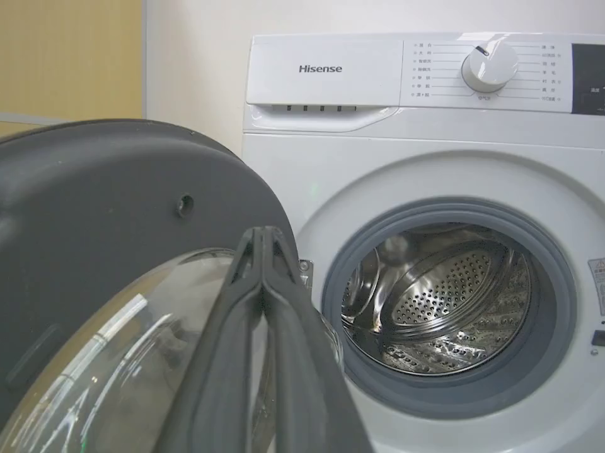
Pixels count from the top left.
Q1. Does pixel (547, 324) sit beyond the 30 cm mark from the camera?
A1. Yes.

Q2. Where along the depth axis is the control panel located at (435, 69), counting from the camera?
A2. ~39.3 cm.

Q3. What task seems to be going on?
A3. Opening or closing a washing machine door

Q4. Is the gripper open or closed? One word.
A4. Closed

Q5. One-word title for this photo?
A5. Laundry

